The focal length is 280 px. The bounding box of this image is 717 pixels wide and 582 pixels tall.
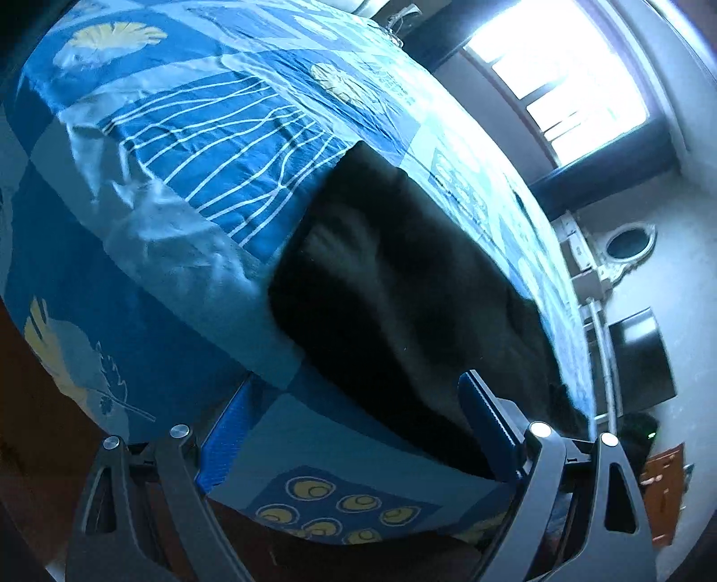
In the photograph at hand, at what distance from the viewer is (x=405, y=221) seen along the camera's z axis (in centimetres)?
17.8

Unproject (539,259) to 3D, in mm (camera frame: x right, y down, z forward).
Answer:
(485, -106, 626)

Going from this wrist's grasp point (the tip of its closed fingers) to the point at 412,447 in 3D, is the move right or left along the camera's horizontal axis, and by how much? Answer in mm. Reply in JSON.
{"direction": "right", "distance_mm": 32}

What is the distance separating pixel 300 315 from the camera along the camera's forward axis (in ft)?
0.402

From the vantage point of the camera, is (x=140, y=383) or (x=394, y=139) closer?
(x=140, y=383)

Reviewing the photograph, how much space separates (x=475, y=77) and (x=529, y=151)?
1.015 m

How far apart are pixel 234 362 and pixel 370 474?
11.4 cm

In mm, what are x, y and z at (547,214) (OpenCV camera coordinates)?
(2176, -987, 2547)

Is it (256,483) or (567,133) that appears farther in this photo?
(567,133)

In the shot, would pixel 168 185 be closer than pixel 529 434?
No

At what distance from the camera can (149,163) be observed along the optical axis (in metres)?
0.095

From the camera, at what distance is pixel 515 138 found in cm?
227.6

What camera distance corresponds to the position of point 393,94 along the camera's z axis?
0.412 metres

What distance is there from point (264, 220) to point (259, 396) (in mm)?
89

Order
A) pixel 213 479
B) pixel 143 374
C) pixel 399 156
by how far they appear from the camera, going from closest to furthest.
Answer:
1. pixel 213 479
2. pixel 143 374
3. pixel 399 156

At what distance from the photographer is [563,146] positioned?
2141 millimetres

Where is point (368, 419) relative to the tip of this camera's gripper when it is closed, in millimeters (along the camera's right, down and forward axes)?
(5, 30, 7)

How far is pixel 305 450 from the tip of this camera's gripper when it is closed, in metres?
0.058

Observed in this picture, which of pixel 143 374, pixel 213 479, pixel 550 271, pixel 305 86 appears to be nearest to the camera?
pixel 213 479

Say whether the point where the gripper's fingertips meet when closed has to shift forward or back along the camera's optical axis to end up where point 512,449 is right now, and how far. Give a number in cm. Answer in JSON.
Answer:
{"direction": "back", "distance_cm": 6.6}

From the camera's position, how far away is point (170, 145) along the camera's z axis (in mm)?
106

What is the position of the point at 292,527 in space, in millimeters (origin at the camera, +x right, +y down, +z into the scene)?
(-58, 197, 171)

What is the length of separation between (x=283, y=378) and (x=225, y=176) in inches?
4.40

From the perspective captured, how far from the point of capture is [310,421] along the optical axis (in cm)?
12.7

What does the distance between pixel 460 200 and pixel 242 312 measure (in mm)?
350

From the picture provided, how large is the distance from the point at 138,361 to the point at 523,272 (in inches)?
21.65

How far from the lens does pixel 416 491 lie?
6.59 inches
